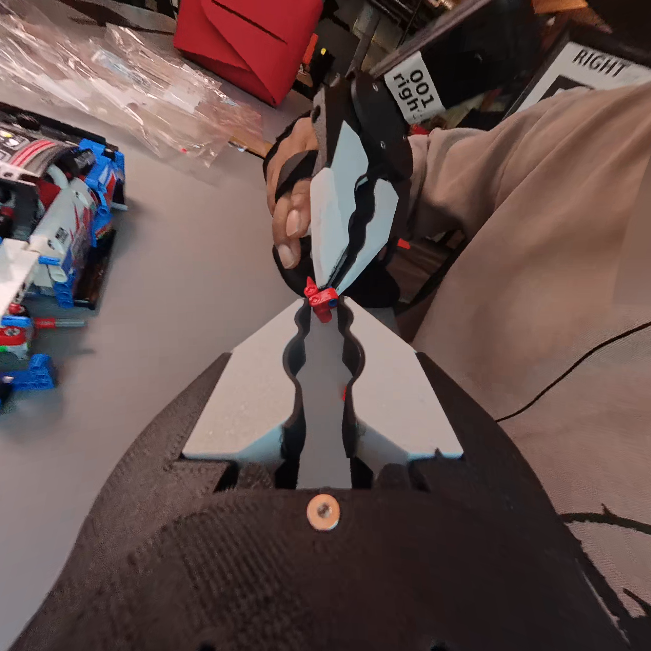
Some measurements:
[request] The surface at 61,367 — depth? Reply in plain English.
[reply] Roughly 16.7 cm.
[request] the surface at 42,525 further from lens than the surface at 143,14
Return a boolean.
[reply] false
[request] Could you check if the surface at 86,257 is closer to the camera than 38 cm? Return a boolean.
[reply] true
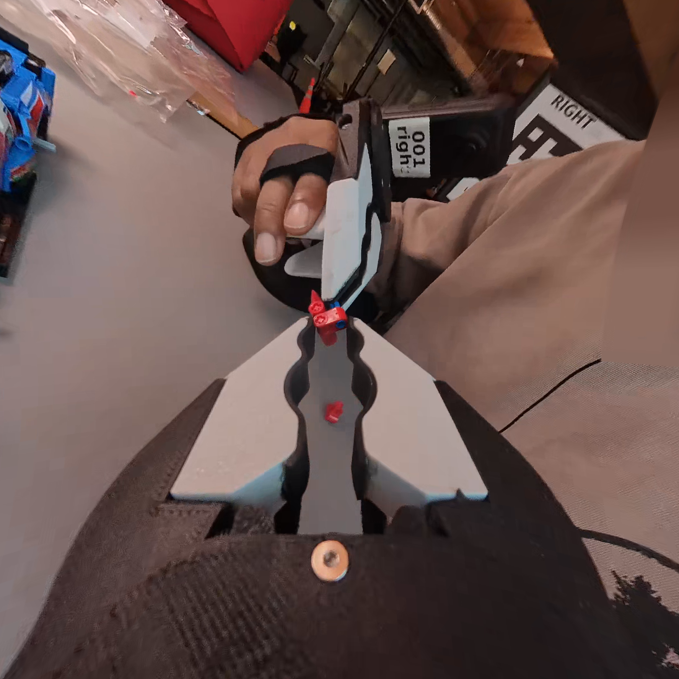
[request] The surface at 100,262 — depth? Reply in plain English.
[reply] Roughly 19.9 cm.
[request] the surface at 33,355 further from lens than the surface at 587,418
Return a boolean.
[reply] false
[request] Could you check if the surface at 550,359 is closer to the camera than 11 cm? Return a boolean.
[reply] false
